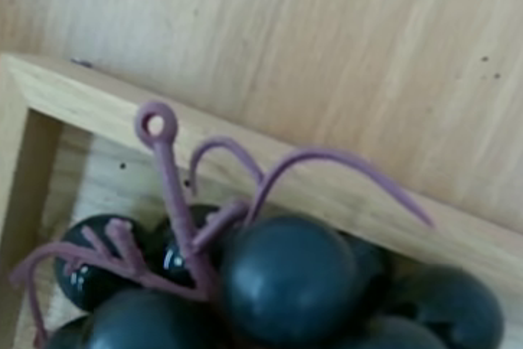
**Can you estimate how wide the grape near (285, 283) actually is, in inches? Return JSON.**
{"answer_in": 0.7}

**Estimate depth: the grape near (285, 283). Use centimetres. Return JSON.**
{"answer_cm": 7.3}

